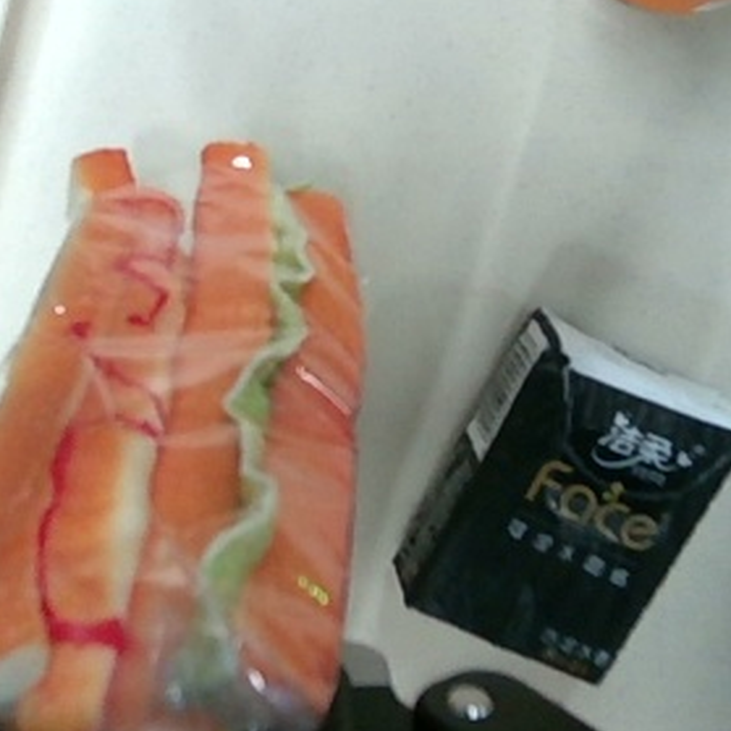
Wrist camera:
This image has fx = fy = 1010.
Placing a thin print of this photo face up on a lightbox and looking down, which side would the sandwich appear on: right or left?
left
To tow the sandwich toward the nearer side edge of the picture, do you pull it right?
no
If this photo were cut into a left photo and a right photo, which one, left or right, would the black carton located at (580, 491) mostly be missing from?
left
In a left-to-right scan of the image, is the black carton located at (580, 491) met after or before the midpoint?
after
